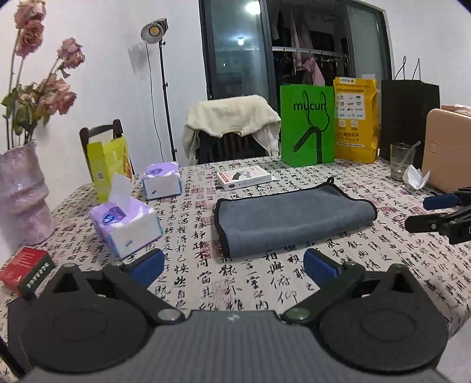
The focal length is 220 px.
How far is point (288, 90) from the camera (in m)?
0.623
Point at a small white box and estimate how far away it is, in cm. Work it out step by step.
Location: (244, 177)
Opposite edges: (219, 182), (268, 172)
Apparent span = sqrt((268 - 219)**2 + (182 - 172)**2) = 50 px
Real span ~ 13.7 cm
Distance from the camera = focal length * real span / apparent span = 220 * 13.7 / 50 = 60.3 cm
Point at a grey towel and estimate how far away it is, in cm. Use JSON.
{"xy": [252, 225], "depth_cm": 36.8}
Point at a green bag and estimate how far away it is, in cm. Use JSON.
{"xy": [308, 127], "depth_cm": 65.7}
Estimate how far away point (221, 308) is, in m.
0.241
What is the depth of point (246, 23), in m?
1.706
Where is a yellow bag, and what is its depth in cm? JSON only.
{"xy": [357, 127], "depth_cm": 65.6}
